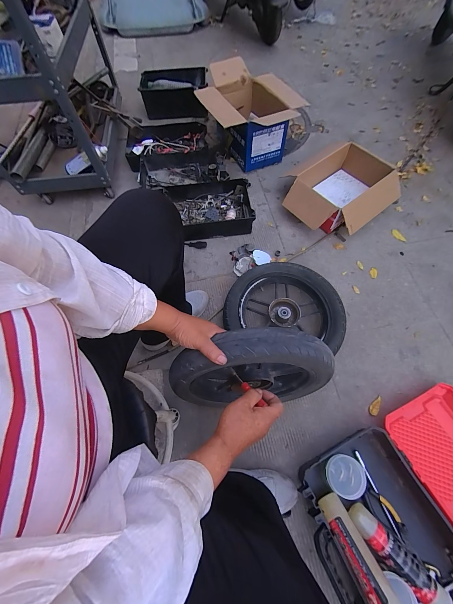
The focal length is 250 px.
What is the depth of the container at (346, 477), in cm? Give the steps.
Edges: (346, 455), (346, 500)
True size: about 10.9 cm
Size in pixels = 500 - 455 = 45 px
Distance = focal length * true size / size in pixels = 250 * 10.9 / 45 = 60.6 cm
